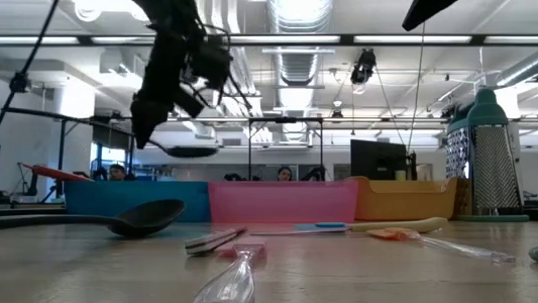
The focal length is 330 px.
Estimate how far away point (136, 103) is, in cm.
50.0
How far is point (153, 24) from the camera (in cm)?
53.2
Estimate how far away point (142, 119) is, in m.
0.58
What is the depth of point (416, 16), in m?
0.37
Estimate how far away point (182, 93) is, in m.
0.58
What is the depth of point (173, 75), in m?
0.56
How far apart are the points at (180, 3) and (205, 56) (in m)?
0.09
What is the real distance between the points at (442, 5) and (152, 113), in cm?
41.8
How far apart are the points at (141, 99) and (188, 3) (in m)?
0.19
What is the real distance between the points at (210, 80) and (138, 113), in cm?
15.7
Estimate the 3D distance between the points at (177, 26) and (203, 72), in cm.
8.7
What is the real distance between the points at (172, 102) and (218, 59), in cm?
11.4
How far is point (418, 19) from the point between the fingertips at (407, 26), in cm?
1.4
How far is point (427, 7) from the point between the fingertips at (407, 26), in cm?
2.7
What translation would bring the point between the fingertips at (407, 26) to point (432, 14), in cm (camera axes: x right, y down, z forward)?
2.3, -0.8, -1.3
